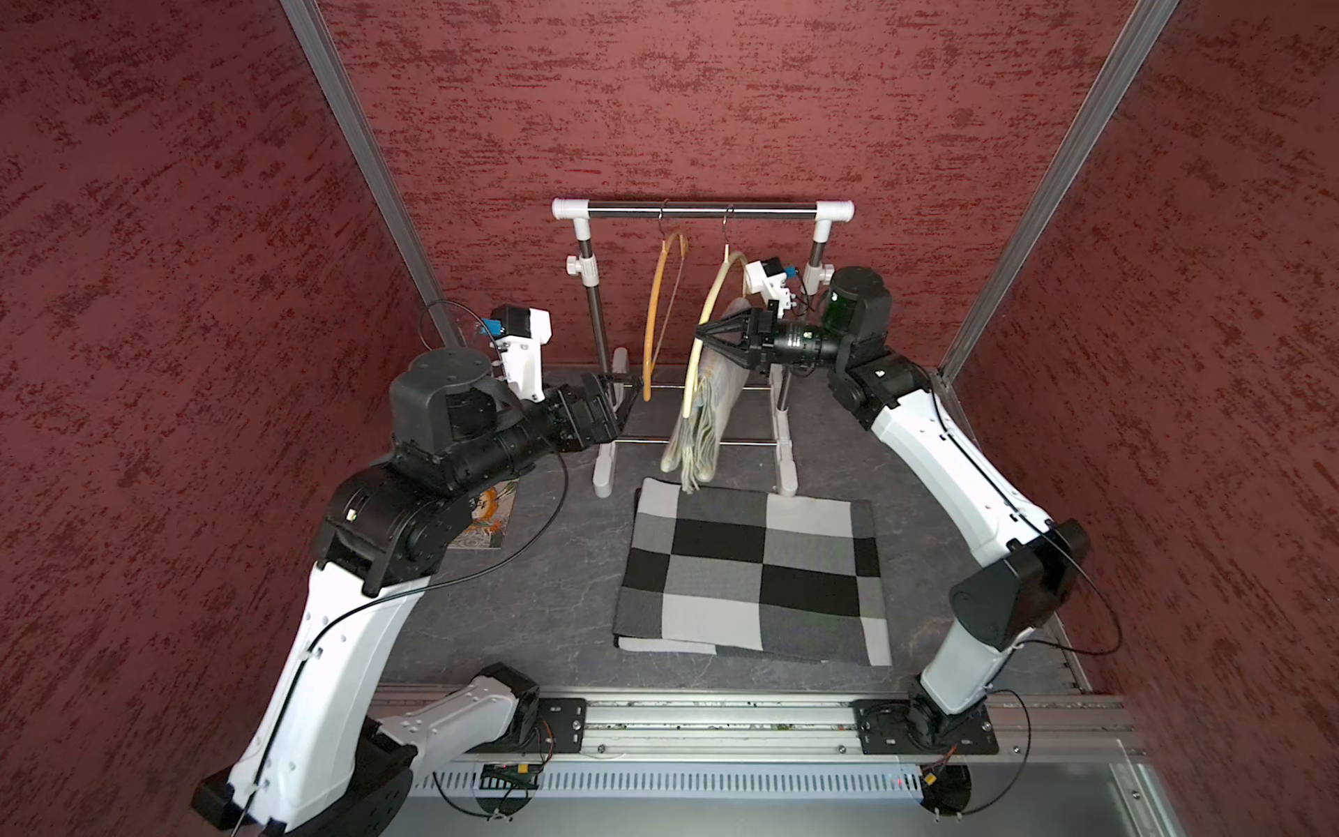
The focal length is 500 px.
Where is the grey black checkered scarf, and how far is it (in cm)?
(793, 576), 89.8 cm
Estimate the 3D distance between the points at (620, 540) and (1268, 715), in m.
0.888
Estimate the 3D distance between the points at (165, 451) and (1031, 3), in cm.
123.7
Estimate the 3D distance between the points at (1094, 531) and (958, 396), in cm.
48.2
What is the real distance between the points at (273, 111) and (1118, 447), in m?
1.321
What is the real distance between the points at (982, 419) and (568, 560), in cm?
95.2
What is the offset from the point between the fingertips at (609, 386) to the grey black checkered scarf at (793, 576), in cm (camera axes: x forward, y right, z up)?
33.8, 27.6, -31.9
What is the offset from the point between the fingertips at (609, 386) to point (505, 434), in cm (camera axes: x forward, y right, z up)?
-12.4, -7.0, -4.8
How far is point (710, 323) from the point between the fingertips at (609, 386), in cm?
17.5
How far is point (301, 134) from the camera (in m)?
0.736
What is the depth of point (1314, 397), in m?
0.542
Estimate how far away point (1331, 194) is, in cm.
53.2
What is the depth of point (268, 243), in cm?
67.6
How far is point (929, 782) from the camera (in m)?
0.717
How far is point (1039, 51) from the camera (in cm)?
76.3
